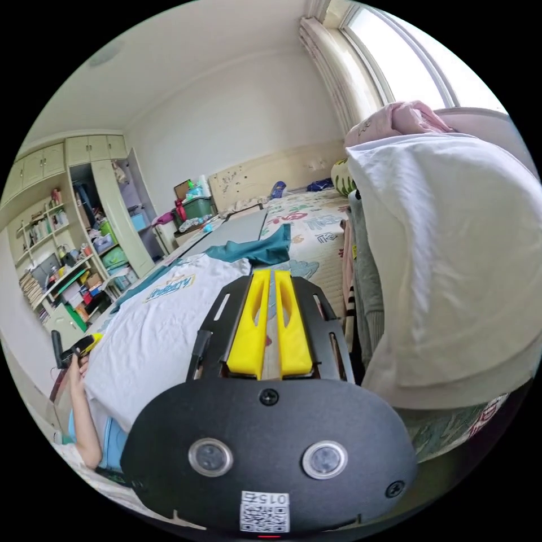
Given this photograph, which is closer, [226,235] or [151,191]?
[226,235]

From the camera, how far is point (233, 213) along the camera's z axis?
2.115 meters

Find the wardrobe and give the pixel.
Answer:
(107, 197)

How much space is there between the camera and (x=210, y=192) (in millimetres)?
2504

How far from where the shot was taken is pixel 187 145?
2.100 m

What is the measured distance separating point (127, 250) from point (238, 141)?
2.740m

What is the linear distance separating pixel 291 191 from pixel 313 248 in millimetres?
2239

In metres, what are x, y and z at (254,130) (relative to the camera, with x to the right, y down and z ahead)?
(-0.268, -2.361, 1.992)

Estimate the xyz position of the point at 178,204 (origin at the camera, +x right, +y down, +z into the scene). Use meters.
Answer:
(-1.533, -1.173, 2.274)

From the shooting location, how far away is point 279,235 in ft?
1.951

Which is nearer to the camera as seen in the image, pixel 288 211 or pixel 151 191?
pixel 288 211

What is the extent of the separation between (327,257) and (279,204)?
139.0 cm

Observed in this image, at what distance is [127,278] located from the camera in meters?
2.253

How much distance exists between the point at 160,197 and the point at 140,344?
3.419m

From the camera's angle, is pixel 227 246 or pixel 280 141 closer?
pixel 227 246

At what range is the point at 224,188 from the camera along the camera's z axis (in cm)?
245.3

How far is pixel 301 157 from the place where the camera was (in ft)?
7.064

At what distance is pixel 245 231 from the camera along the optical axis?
955mm
